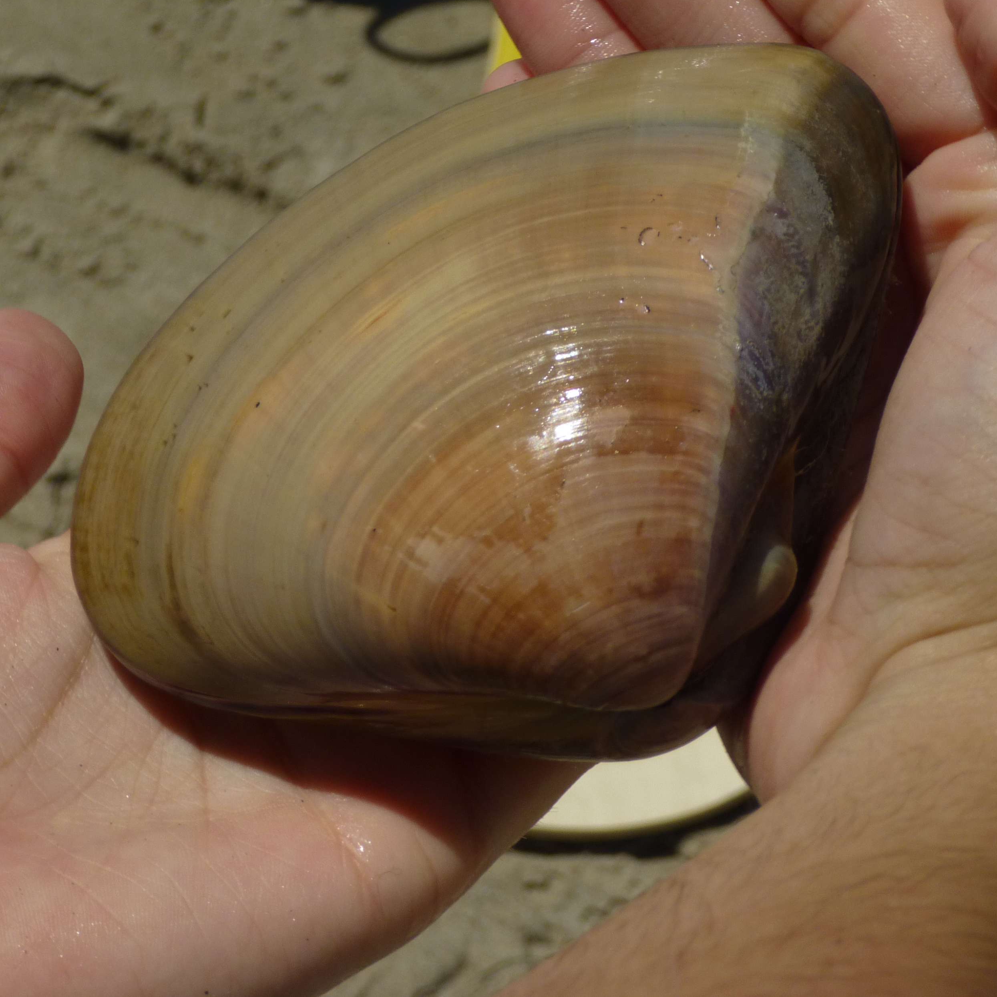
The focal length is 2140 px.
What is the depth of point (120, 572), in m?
0.325
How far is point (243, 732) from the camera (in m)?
0.339
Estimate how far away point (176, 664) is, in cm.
32.1
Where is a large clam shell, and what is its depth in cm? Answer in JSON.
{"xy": [512, 414], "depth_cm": 30.4}
